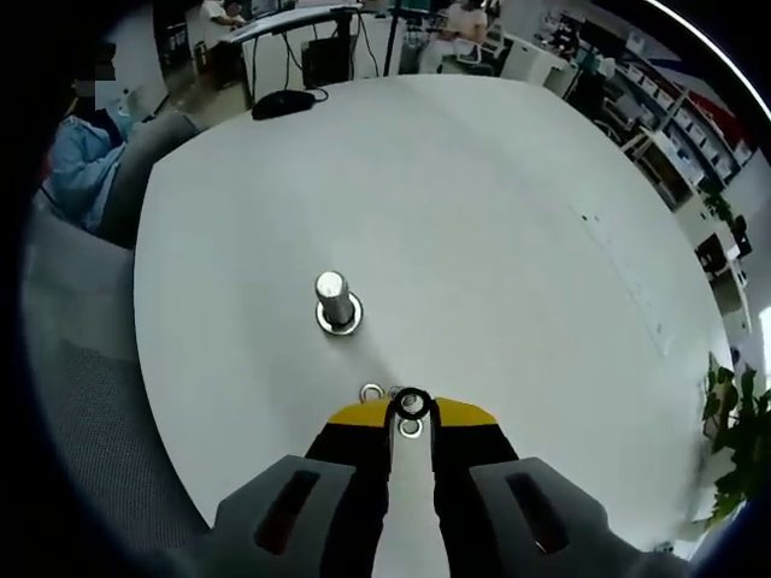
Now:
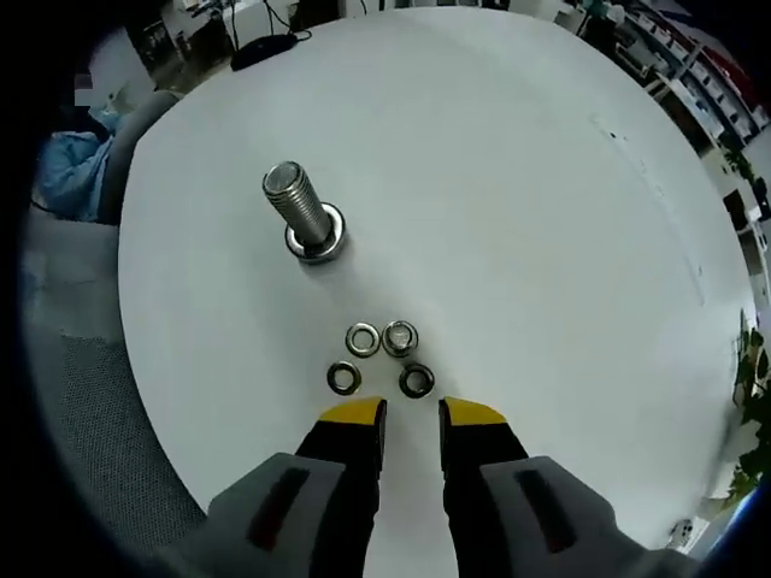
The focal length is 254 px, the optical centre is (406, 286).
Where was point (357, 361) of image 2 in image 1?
hidden
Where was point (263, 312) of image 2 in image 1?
[292, 369]
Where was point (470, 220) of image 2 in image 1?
[454, 309]
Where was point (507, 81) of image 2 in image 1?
[496, 169]
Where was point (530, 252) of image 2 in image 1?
[499, 332]
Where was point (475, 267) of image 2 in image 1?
[456, 345]
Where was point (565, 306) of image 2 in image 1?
[524, 372]
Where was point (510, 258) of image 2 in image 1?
[483, 338]
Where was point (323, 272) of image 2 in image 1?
[342, 344]
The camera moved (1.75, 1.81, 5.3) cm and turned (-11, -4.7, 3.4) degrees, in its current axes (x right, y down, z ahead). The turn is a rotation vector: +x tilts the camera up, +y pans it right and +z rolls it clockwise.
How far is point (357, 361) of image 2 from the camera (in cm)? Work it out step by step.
In image 1: hidden, so can't triangulate
Estimated depth ≈ 13.3 cm
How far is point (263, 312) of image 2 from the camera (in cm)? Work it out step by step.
In image 1: (292, 369)
Lens distortion: too large to triangulate
Estimated depth ≈ 13.7 cm
